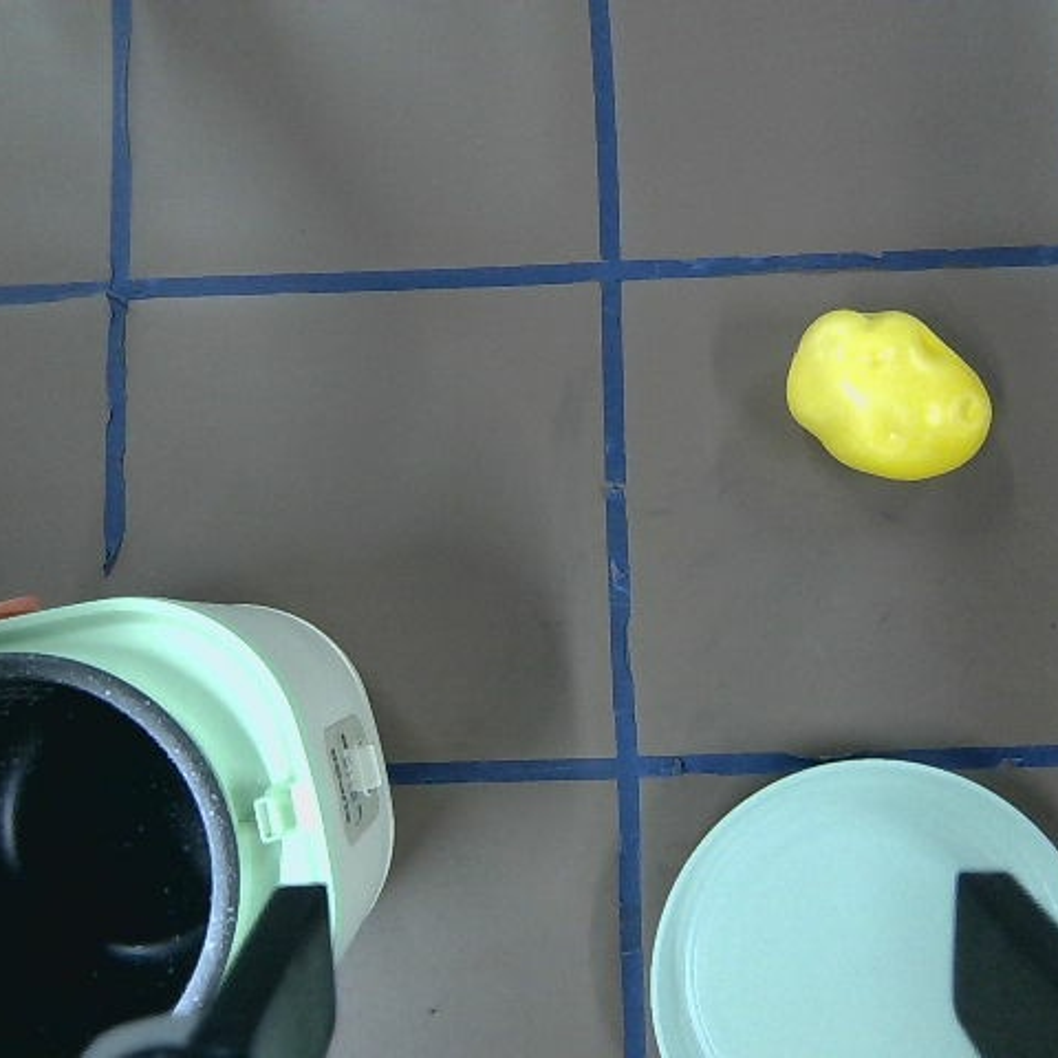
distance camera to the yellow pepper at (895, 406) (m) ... 0.45
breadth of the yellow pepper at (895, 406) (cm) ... 9
